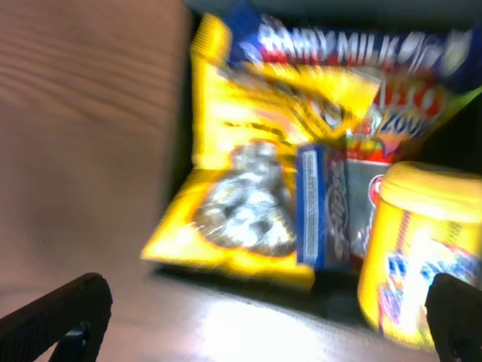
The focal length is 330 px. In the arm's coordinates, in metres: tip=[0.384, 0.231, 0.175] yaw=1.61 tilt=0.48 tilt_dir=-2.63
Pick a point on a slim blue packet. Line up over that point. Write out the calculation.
Slim blue packet: pixel (312, 205)
Where the gripper would land: (308, 236)
Gap right in the picture ≈ 0.002 m
Gap up in the picture ≈ 0.018 m
Picture right, in the arm's axes = (cos(yaw), sin(yaw)) = (cos(1.61), sin(1.61)) = (-0.039, 0.999)
Picture up, in the arm's axes = (-sin(yaw), cos(yaw)) = (-0.999, -0.039)
Move = gap right · picture right + gap up · picture up = 0.002 · (-0.039, 0.999) + 0.018 · (-0.999, -0.039) = (-0.018, 0.001) m
Goal = tip + move = (0.384, 0.231) + (-0.018, 0.001) = (0.366, 0.232) m
Distance to move = √((-0.018)² + 0.001²) = 0.018 m
Lined up before moving (within 0.02 m)? 0.018 < 0.02, so yes
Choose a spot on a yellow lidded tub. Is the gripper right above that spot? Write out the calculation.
Yellow lidded tub: pixel (431, 250)
Where the gripper would land: (308, 236)
Gap right in the picture ≈ 0.065 m
Gap up in the picture ≈ -0.002 m
Picture right, in the arm's axes = (cos(yaw), sin(yaw)) = (cos(1.61), sin(1.61)) = (-0.039, 0.999)
Picture up, in the arm's axes = (-sin(yaw), cos(yaw)) = (-0.999, -0.039)
Move = gap right · picture right + gap up · picture up = 0.065 · (-0.039, 0.999) + (-0.002) · (-0.999, -0.039) = (-0.001, 0.065) m
Goal = tip + move = (0.384, 0.231) + (-0.001, 0.065) = (0.383, 0.296) m
Distance to move = √((-0.001)² + 0.065²) = 0.065 m
Lined up (within 0.02 m)? 0.065 ≥ 0.02, so no
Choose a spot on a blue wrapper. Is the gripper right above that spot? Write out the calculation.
Blue wrapper: pixel (351, 45)
Where the gripper would land: (308, 236)
Gap right in the picture ≈ 0.025 m
Gap up in the picture ≈ 0.109 m
Picture right, in the arm's axes = (cos(yaw), sin(yaw)) = (cos(1.61), sin(1.61)) = (-0.039, 0.999)
Picture up, in the arm's axes = (-sin(yaw), cos(yaw)) = (-0.999, -0.039)
Move = gap right · picture right + gap up · picture up = 0.025 · (-0.039, 0.999) + 0.109 · (-0.999, -0.039) = (-0.110, 0.021) m
Goal = tip + move = (0.384, 0.231) + (-0.110, 0.021) = (0.274, 0.252) m
Distance to move = √((-0.110)² + 0.021²) = 0.112 m
Lined up (within 0.02 m)? 0.112 ≥ 0.02, so no
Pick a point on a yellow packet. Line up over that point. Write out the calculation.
Yellow packet: pixel (240, 201)
Where the gripper would land: (308, 236)
Gap right in the picture ≈ -0.042 m
Gap up in the picture ≈ 0.021 m
Picture right, in the arm's axes = (cos(yaw), sin(yaw)) = (cos(1.61), sin(1.61)) = (-0.039, 0.999)
Picture up, in the arm's axes = (-sin(yaw), cos(yaw)) = (-0.999, -0.039)
Move = gap right · picture right + gap up · picture up = -0.042 · (-0.039, 0.999) + 0.021 · (-0.999, -0.039) = (-0.019, -0.043) m
Goal = tip + move = (0.384, 0.231) + (-0.019, -0.043) = (0.365, 0.188) m
Distance to move = √((-0.019)² + (-0.043)²) = 0.047 m
Lined up before moving (within 0.02 m)? 0.047 ≥ 0.02, so no
